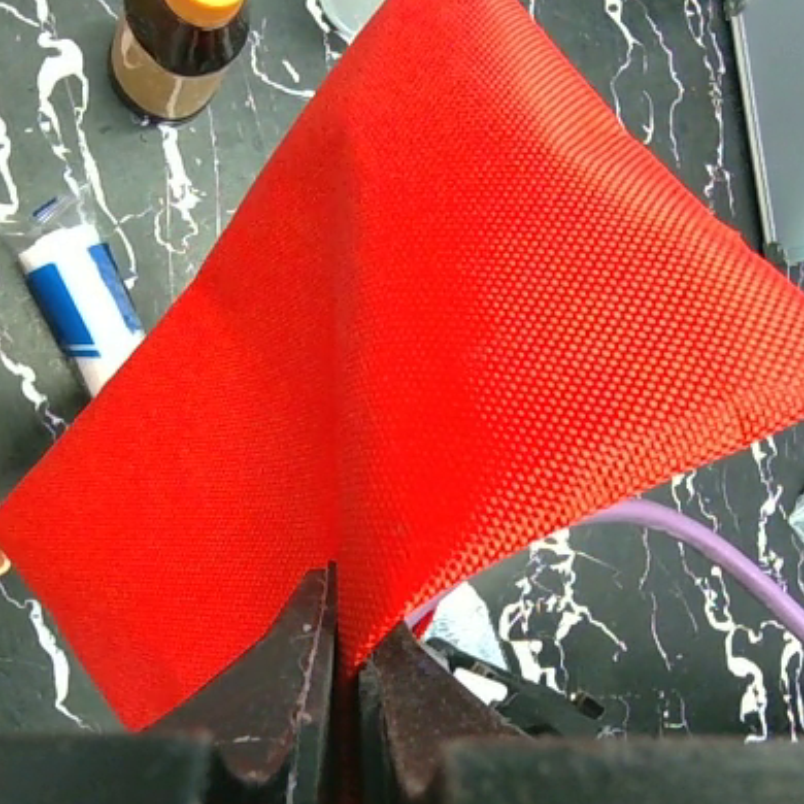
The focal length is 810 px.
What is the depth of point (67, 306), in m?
0.316
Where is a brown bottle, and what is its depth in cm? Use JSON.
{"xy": [180, 31], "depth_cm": 27.5}
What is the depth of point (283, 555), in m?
0.162
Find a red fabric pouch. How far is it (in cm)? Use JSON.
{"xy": [464, 326], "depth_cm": 12.6}
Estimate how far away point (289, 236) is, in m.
0.173
